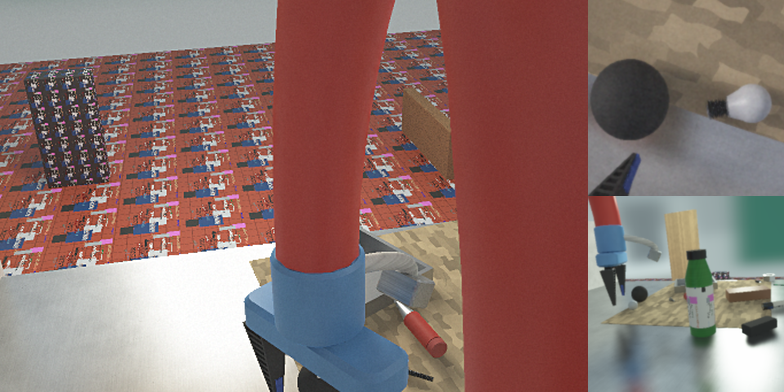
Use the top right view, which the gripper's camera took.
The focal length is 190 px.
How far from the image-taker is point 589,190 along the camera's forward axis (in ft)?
0.652

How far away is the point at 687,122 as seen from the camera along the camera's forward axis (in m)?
0.133

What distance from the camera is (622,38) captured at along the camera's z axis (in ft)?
0.354

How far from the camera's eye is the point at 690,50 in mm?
107
